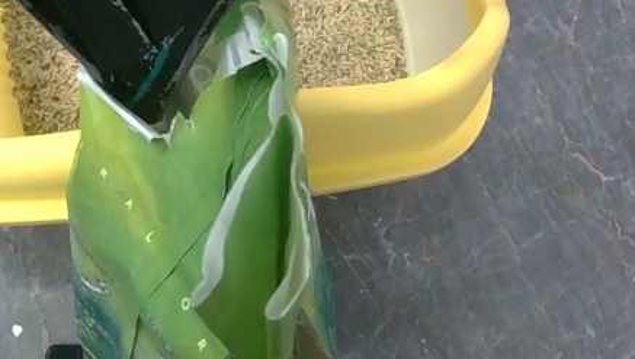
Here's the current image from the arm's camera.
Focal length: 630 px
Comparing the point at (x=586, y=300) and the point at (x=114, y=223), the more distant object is the point at (x=586, y=300).
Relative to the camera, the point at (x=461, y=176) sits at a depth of 47.7 cm.
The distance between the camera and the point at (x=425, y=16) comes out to 46.3 cm.
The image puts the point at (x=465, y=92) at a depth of 32.8 cm.
